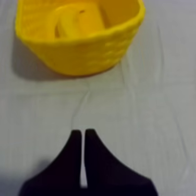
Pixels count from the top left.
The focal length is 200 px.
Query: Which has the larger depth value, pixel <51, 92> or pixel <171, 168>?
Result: Pixel <51, 92>
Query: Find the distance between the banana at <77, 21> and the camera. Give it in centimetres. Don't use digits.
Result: Forty centimetres
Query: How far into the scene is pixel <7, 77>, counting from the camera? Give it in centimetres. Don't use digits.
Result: Thirty-six centimetres
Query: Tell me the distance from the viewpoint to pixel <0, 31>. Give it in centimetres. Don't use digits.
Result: Forty-two centimetres
